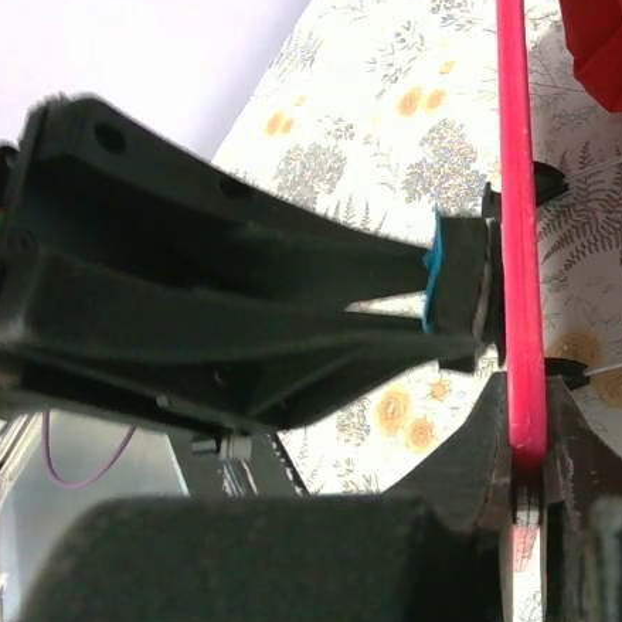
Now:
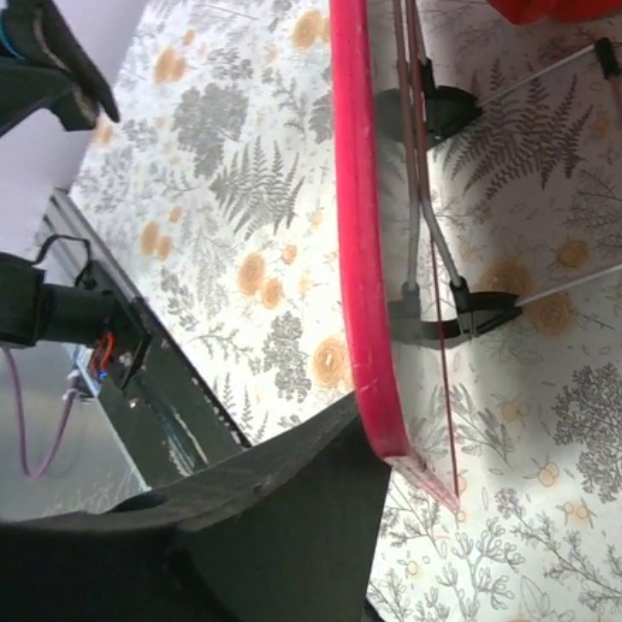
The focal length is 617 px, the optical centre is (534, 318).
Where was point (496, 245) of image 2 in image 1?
[569, 315]
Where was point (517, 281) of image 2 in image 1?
[587, 351]
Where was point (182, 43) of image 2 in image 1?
[293, 104]
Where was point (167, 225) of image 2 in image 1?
hidden
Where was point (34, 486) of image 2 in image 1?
[88, 499]
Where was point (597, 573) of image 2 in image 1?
out of view
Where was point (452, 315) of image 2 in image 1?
hidden
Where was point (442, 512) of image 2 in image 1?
hidden
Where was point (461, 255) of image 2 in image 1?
hidden
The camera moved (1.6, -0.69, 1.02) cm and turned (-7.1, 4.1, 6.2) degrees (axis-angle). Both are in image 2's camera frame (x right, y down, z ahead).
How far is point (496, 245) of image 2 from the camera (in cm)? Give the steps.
Match in image 1: (569, 315)
Lens distortion: small
Without the rotation = (569, 315) rotated by (7.1, -4.1, -6.2) degrees = (520, 237)
Parallax in x = 520 − 496 = 24 px
Pixels from centre = 520 − 534 = -14 px
Depth = (focal length × move right − pixels from centre × move ahead) / parallax = (617 × 1.6 − (-14) × 1.02) / 24 = (987.2 − (-14.28)) / 24 = 1001.48 / 24 = 41.7 cm
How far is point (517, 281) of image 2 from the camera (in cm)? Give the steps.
Match in image 1: (587, 351)
Lens distortion: small
Without the rotation = (587, 351) rotated by (7.1, -4.1, -6.2) degrees = (542, 271)
Parallax in x = 542 − 517 = 25 px
Pixels from centre = 542 − 534 = 8 px
Depth = (focal length × move right − pixels from centre × move ahead) / parallax = (617 × 1.6 − 8 × 1.02) / 25 = (987.2 − 8.16) / 25 = 979.04 / 25 = 39.2 cm
